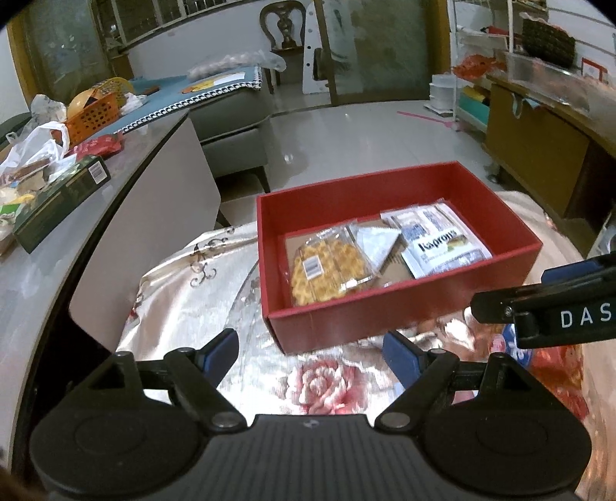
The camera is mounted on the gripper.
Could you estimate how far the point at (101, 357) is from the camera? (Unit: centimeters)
Approximately 26 centimeters.
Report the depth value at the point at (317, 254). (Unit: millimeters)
It's about 292 millimeters away.
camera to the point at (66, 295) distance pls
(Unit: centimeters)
The point at (66, 295) sits about 21 centimeters away.
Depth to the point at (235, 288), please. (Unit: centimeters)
Roughly 34 centimeters.
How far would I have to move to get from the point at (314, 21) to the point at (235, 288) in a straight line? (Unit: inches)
That's roughly 81 inches.
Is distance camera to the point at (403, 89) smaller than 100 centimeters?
No.
